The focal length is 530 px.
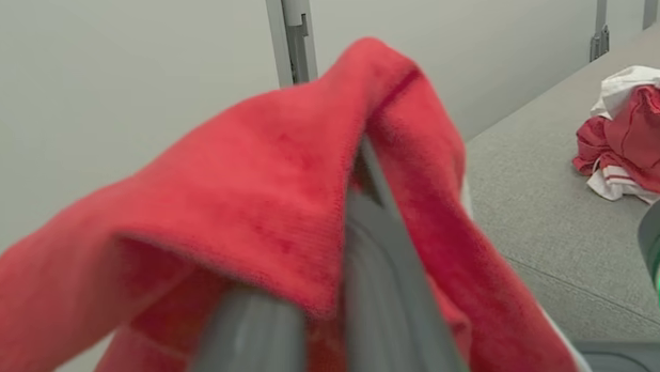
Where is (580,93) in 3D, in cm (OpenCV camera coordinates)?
(34.8, -12.7, 70.8)

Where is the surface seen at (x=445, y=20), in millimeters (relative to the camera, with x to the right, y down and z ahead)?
(223, -312, 958)

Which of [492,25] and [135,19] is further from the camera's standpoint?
[492,25]

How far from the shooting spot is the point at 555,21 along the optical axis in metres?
1.258

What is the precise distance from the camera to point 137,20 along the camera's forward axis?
579mm

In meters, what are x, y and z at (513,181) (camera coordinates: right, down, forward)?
(0.193, -0.006, 0.554)

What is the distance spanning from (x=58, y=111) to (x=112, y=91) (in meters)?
0.061

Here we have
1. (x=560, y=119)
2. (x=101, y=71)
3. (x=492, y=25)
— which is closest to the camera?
(x=101, y=71)

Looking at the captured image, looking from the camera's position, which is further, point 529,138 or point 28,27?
point 529,138

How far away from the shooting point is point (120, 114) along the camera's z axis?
603 mm

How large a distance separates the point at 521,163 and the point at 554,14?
84.7 centimetres

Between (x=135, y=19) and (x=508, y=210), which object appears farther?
(x=135, y=19)

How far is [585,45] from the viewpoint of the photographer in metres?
1.413

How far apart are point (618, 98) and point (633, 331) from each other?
19.0cm

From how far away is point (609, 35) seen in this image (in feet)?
4.792

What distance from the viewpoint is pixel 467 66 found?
1.055 meters

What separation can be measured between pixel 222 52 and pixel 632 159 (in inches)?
18.94

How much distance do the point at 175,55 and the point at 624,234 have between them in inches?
20.13

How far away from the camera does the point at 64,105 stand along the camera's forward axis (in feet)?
1.827

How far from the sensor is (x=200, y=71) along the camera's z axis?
65.4cm

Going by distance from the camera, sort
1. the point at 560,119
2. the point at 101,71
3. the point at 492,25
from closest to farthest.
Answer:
the point at 101,71 < the point at 560,119 < the point at 492,25

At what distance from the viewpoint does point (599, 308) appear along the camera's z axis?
0.430m

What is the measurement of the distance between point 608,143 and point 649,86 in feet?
0.259
